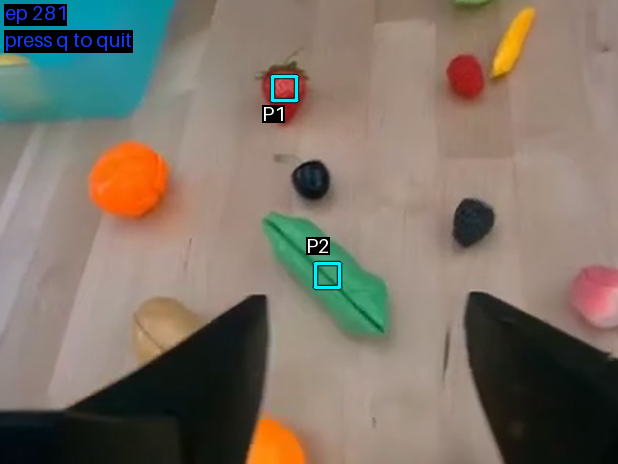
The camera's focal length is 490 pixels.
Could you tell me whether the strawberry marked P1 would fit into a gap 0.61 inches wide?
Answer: No.
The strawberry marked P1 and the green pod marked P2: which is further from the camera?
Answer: The strawberry.
